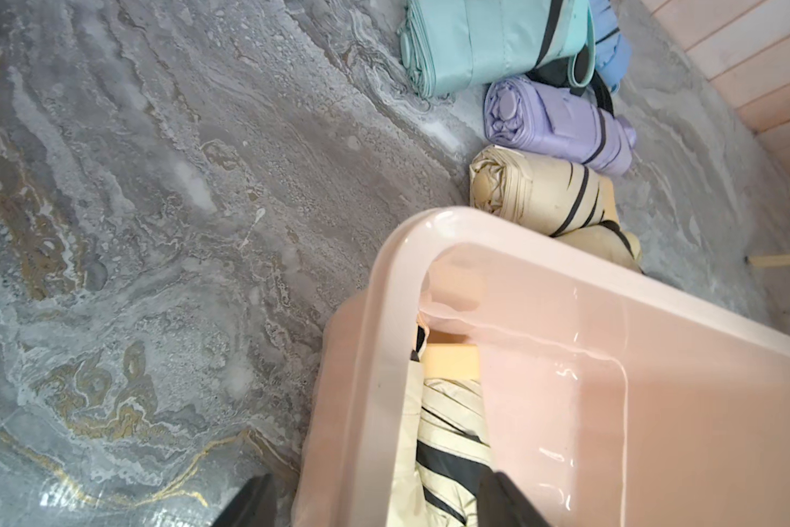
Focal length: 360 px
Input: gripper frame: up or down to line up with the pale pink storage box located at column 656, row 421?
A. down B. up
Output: A
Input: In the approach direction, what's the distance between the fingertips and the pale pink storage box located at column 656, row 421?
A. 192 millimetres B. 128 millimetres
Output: B
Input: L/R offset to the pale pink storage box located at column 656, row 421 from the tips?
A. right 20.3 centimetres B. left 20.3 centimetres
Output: A
